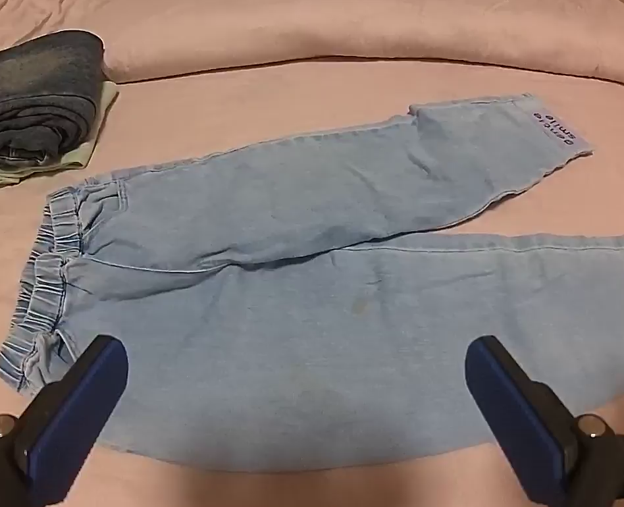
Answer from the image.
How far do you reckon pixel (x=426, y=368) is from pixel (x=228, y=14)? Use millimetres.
About 536 millimetres.

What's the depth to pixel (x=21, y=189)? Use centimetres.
About 41.8 centimetres.

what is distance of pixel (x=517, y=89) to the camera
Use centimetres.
About 51.3 centimetres.

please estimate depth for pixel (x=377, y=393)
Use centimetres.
About 28.4 centimetres.

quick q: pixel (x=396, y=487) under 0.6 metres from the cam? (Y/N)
Y.

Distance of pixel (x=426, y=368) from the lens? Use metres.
About 0.293 metres.

